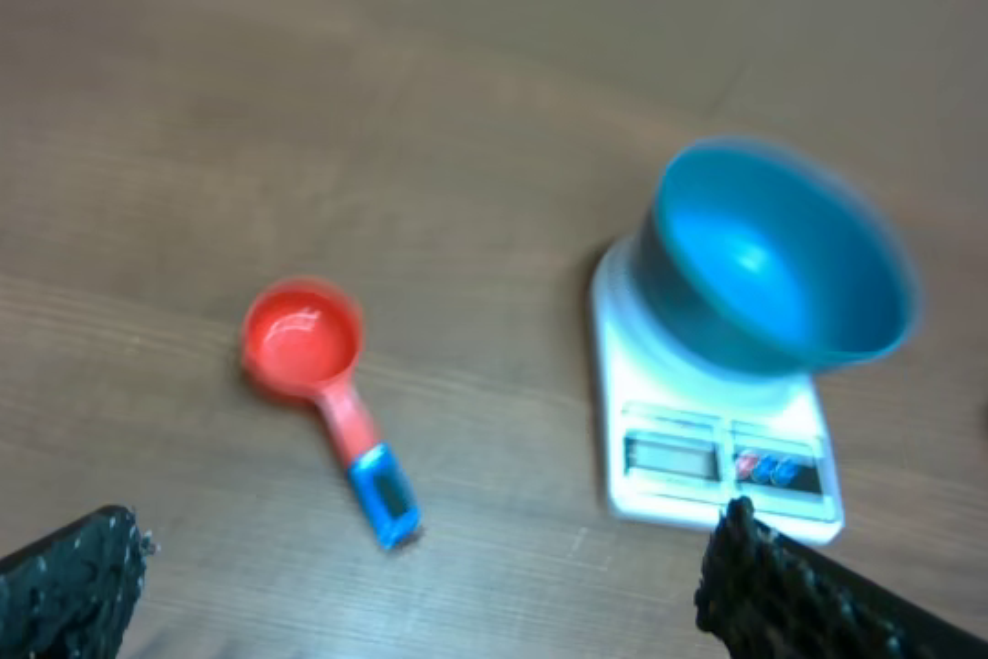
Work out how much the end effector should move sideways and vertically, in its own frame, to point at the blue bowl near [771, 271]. right: 24.2 centimetres; down: 7.7 centimetres
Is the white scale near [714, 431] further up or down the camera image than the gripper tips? up
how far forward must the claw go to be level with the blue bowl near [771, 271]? about 33.1 centimetres
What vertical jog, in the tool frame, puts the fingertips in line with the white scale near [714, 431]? down: 14.6 centimetres
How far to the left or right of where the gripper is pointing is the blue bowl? right: 24.2 centimetres
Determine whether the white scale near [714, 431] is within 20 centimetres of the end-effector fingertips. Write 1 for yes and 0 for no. 0
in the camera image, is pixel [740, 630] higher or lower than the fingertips lower
